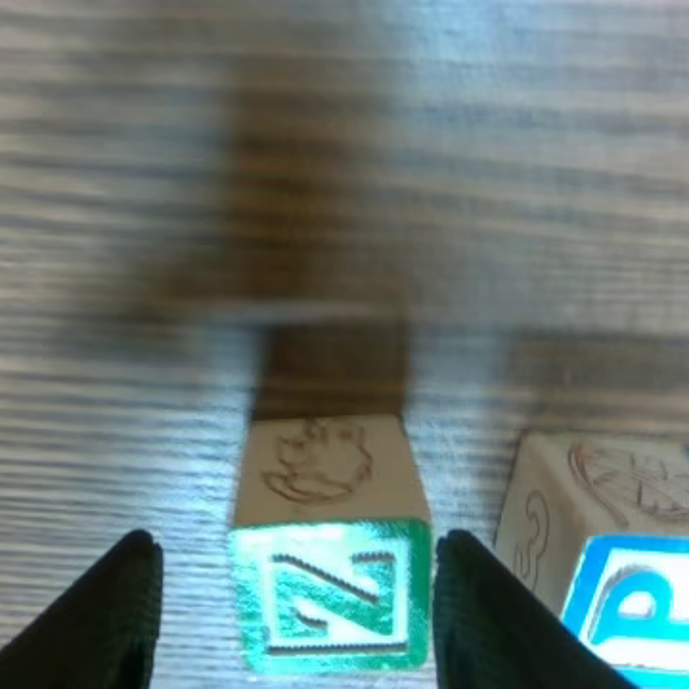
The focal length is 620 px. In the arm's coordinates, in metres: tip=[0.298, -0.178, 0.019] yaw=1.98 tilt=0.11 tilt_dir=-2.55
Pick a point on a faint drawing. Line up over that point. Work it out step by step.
Faint drawing: at (322, 456)
Going straight down, the gripper lands at: (283, 565)
Offset right in the picture ≈ 0.006 m
Offset up in the picture ≈ 0.012 m
Picture right, in the arm's axes = (cos(yaw), sin(yaw)) = (cos(1.98), sin(1.98)) = (-0.398, 0.917)
Picture up, in the arm's axes = (-sin(yaw), cos(yaw)) = (-0.917, -0.398)
Move = offset right * picture right + offset up * picture up = 0.006 * (-0.398, 0.917) + 0.012 * (-0.917, -0.398) = (-0.013, 0.001) m
Goal = tip + move = (0.298, -0.178) + (-0.013, 0.001) = (0.285, -0.177) m
Length of the move = sqrt((-0.013)^2 + 0.001^2) = 0.013 m
Lined up before the move (within 0.02 m)? 0.013 < 0.02, so yes
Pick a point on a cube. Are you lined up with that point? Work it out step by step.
Cube: at (332, 519)
Going straight down, the gripper lands at: (283, 565)
Offset right in the picture ≈ 0.007 m
Offset up in the picture ≈ 0.011 m
Picture right, in the arm's axes = (cos(yaw), sin(yaw)) = (cos(1.98), sin(1.98)) = (-0.398, 0.917)
Picture up, in the arm's axes = (-sin(yaw), cos(yaw)) = (-0.917, -0.398)
Move = offset right * picture right + offset up * picture up = 0.007 * (-0.398, 0.917) + 0.011 * (-0.917, -0.398) = (-0.013, 0.002) m
Goal = tip + move = (0.298, -0.178) + (-0.013, 0.002) = (0.285, -0.176) m
Length of the move = sqrt((-0.013)^2 + 0.002^2) = 0.013 m
Lined up (within 0.02 m)? 0.013 < 0.02, so yes
